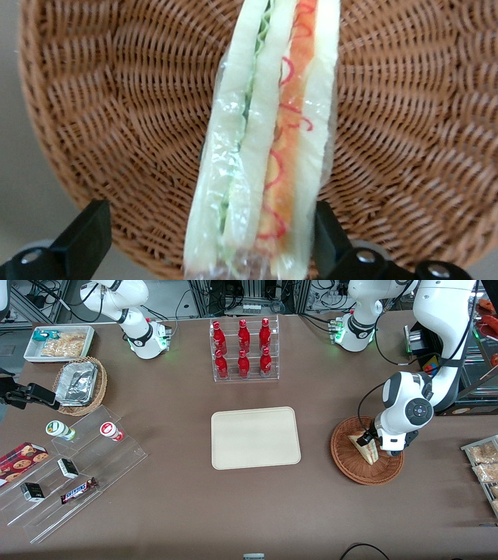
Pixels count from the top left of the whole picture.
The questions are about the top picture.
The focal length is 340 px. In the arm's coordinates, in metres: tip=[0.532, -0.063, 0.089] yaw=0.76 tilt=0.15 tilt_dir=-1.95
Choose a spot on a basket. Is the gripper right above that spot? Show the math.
Basket: at (112, 56)
Where the gripper would land: (213, 205)
Offset right in the picture ≈ -0.081 m
Offset up in the picture ≈ 0.063 m
Picture right, in the arm's axes = (cos(yaw), sin(yaw)) = (cos(0.76), sin(0.76)) = (0.725, 0.689)
Picture up, in the arm's axes = (-sin(yaw), cos(yaw)) = (-0.689, 0.725)
Move = offset right × picture right + offset up × picture up = -0.081 × (0.725, 0.689) + 0.063 × (-0.689, 0.725) = (-0.102, -0.010) m
Goal = tip + move = (0.532, -0.063) + (-0.102, -0.010) = (0.430, -0.073) m
Length of the move = √((-0.102)² + (-0.010)²) = 0.102 m
Lined up (within 0.02 m)? 0.102 ≥ 0.02, so no
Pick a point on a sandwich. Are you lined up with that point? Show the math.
Sandwich: at (276, 145)
Where the gripper would land: (213, 205)
Offset right in the picture ≈ 0.030 m
Offset up in the picture ≈ 0.036 m
Picture right, in the arm's axes = (cos(yaw), sin(yaw)) = (cos(0.76), sin(0.76)) = (0.725, 0.689)
Picture up, in the arm's axes = (-sin(yaw), cos(yaw)) = (-0.689, 0.725)
Move = offset right × picture right + offset up × picture up = 0.030 × (0.725, 0.689) + 0.036 × (-0.689, 0.725) = (-0.003, 0.047) m
Goal = tip + move = (0.532, -0.063) + (-0.003, 0.047) = (0.529, -0.016) m
Length of the move = √((-0.003)² + 0.047²) = 0.047 m
Lined up (within 0.02 m)? 0.047 ≥ 0.02, so no
